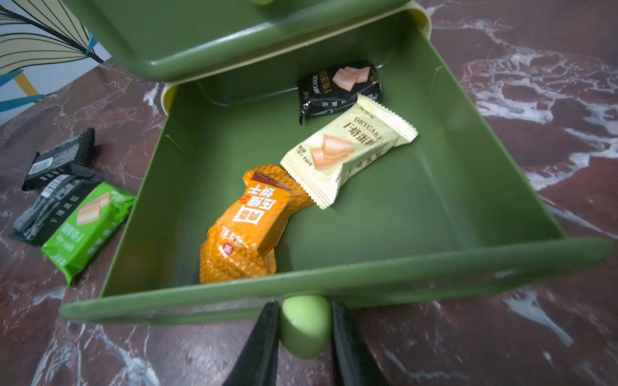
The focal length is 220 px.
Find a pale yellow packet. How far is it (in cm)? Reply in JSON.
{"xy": [355, 140], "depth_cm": 16.2}
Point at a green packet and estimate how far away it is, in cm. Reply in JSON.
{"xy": [101, 212], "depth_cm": 18.5}
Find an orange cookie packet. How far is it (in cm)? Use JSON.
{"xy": [237, 251], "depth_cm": 12.7}
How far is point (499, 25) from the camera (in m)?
0.224
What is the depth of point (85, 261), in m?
0.176
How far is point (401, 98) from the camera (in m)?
0.179
